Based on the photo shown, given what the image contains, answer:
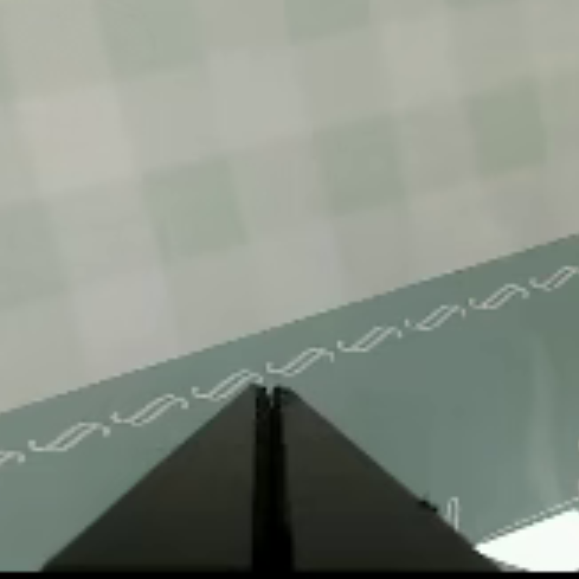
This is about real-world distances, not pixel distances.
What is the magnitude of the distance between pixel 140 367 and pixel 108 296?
0.108 ft

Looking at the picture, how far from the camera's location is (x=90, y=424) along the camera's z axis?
1.153 ft

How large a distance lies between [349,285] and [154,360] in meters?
0.09

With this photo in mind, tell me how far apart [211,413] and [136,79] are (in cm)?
14.3

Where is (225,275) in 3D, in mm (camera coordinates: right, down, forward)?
(-27, -6, 365)

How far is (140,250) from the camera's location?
0.35 metres

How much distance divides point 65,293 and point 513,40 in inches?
9.26

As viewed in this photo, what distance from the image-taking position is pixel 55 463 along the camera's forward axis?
34.8cm

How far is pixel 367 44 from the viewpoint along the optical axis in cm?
37.7

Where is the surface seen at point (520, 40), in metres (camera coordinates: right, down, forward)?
(0.109, -0.117, 0.402)

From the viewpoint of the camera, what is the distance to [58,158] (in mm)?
338

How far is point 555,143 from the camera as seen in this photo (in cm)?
41.4

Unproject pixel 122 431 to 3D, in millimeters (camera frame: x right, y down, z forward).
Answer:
(-70, 59, 356)

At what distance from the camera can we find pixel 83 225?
1.127 ft

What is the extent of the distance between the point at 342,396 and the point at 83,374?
0.382ft

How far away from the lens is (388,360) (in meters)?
0.40

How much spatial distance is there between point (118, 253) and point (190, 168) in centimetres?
4.6

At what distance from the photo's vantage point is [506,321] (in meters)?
0.41
